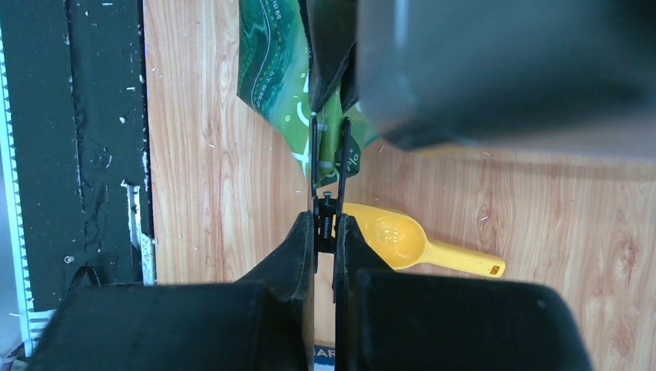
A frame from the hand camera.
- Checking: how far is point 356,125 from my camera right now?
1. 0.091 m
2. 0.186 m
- 2
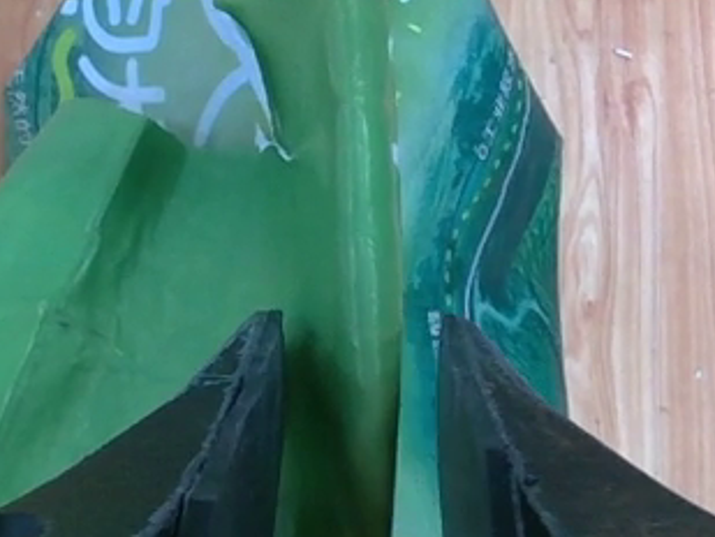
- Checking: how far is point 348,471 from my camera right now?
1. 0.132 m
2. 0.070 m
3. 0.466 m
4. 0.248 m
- 1
